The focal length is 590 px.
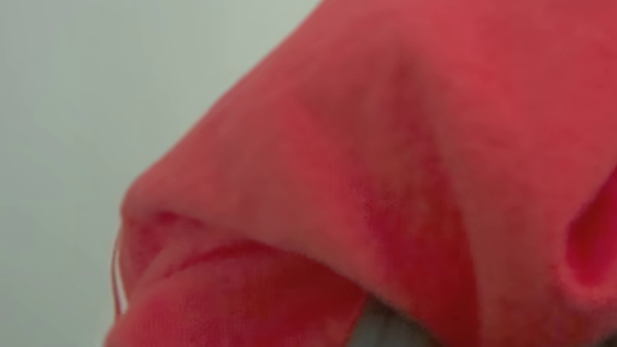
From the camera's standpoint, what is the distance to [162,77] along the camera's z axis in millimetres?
592

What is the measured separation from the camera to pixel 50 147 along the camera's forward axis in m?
0.60

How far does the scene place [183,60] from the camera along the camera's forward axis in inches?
23.20

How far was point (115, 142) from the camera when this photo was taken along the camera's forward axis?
610 mm

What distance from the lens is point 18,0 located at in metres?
0.54
